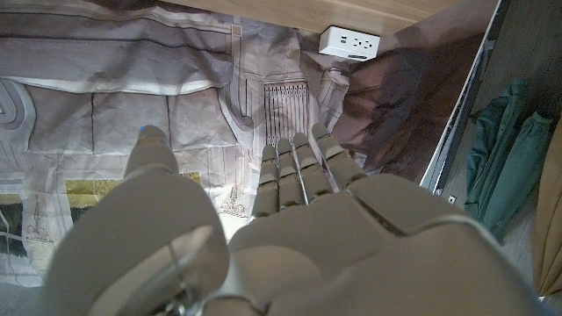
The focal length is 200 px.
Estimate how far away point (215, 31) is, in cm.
52.9
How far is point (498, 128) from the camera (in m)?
1.089
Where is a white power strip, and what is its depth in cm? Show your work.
Position in the image: (350, 40)
Endpoints: (319, 38), (378, 49)
Size in pixels = √((378 - 319)² + (49 - 38)²) = 60 px
Real size ≈ 15.4 cm
Distance = focal length · real size / size in pixels = 200 · 15.4 / 60 = 51.3 cm
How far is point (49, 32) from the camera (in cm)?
44.7
